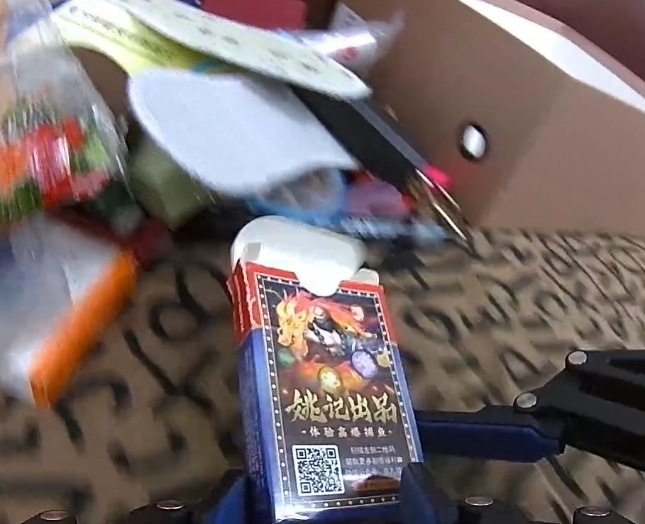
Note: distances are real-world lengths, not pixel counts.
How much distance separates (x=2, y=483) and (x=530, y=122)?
0.30 meters

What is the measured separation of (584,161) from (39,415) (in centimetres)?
33.2

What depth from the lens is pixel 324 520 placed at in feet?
0.42

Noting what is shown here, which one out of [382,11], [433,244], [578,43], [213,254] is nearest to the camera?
[213,254]

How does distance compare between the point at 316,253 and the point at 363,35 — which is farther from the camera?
the point at 363,35

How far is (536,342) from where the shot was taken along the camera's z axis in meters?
0.26

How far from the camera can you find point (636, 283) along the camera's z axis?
362mm

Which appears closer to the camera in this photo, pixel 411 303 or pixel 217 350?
pixel 217 350

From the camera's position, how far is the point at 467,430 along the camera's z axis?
0.17 metres

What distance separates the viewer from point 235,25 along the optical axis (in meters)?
0.28

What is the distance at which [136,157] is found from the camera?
0.18 metres

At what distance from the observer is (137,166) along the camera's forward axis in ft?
0.60

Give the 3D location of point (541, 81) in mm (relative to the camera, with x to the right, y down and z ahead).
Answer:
(122, -107, 271)

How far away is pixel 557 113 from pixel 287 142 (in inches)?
6.19

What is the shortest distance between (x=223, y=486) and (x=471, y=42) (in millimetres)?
302

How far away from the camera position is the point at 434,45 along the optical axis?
13.52 inches

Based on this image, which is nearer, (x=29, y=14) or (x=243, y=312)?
(x=243, y=312)

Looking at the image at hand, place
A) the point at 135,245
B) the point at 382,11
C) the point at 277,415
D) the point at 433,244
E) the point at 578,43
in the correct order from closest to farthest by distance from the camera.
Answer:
the point at 277,415 < the point at 135,245 < the point at 433,244 < the point at 382,11 < the point at 578,43

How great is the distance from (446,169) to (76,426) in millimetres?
278

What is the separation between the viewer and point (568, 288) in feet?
1.03

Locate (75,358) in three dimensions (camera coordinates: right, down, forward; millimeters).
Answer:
(-85, 31, 167)

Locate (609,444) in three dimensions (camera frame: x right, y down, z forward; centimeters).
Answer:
(9.2, 5.4, 14.3)

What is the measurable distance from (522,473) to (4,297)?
20.0 cm
